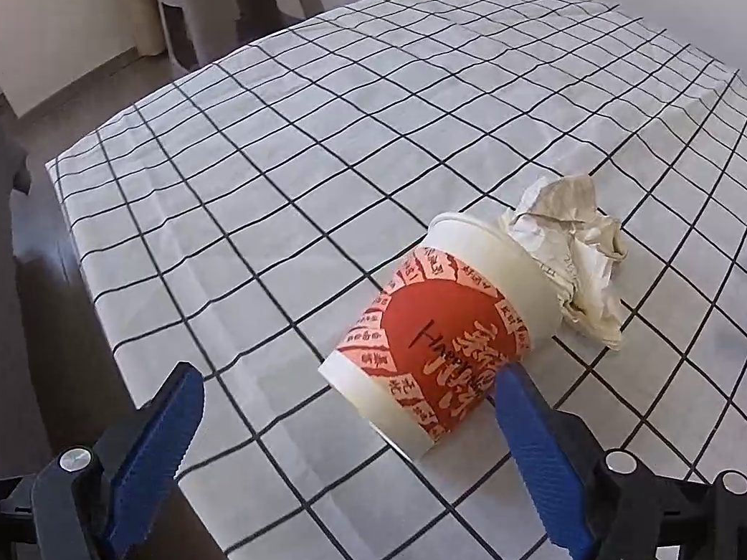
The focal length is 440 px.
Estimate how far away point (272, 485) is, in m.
0.169
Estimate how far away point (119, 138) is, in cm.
35.0
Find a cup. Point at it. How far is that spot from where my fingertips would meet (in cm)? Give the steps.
Where the fingertips would meet: pixel (347, 380), depth ≈ 13.1 cm
Cup: pixel (467, 301), depth ≈ 14.7 cm
Ahead = object depth − fingertip depth = 14.7 − 13.1 = 1.6 cm
Right of the fingertips ≈ 4.1 cm
Down from the fingertips ≈ -2.2 cm
Total distance = √(ahead² + right² + down²) = √(1.6² + 4.1² + (-2.2)²) = 4.9 cm
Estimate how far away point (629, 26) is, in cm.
41.3
